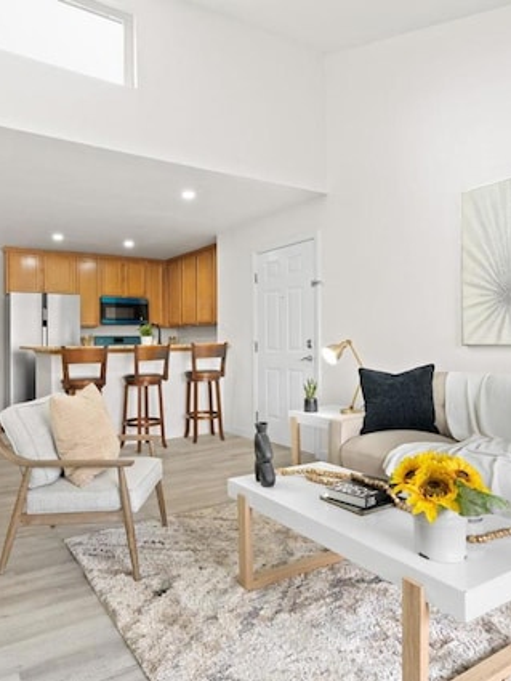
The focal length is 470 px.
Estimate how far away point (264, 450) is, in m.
2.04
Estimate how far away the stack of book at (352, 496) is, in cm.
176.4
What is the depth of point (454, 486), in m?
1.29
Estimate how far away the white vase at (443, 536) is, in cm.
132.9
